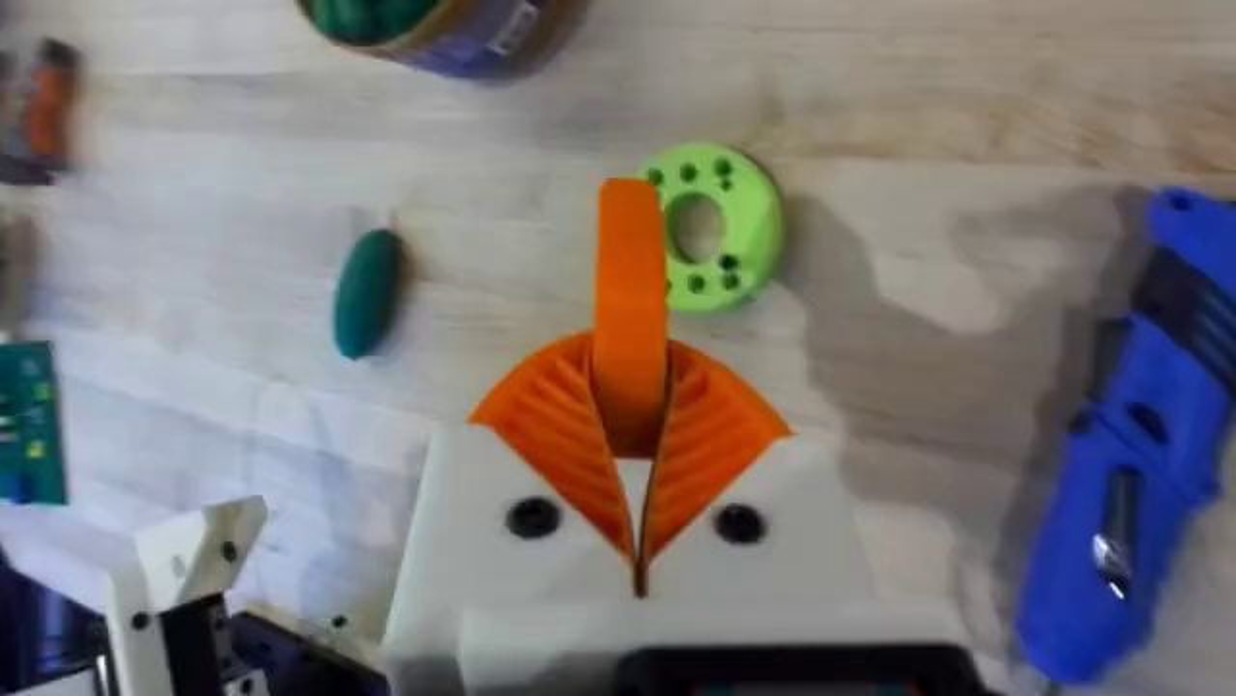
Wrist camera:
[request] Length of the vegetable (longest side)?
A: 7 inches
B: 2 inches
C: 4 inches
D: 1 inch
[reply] C
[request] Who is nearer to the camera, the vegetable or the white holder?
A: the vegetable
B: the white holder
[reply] B
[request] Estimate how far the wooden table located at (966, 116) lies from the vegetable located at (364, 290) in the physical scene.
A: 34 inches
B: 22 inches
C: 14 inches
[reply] C
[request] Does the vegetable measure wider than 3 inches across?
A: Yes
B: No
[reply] B
